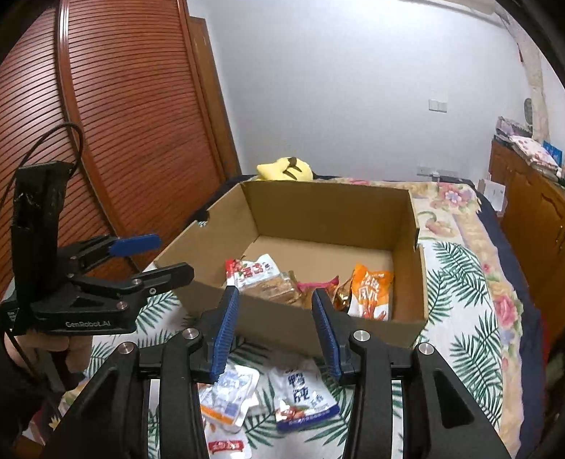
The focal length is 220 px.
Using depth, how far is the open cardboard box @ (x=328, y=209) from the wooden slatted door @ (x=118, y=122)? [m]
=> 0.835
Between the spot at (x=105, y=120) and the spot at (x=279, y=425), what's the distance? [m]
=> 0.973
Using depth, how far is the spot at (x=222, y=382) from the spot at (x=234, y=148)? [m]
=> 2.263
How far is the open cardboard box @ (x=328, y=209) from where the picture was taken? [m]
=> 0.382
